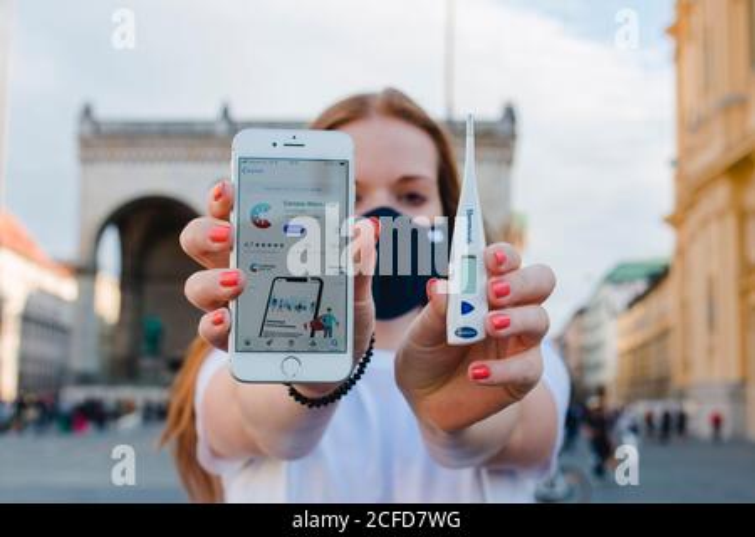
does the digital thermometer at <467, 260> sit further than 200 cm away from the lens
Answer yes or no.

no

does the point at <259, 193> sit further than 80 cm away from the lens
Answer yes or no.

yes

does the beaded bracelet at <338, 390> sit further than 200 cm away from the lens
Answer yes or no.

no

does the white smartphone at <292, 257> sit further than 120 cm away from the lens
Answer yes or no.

no

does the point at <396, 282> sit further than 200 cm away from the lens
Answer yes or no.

no

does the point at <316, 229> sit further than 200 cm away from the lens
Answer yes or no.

no

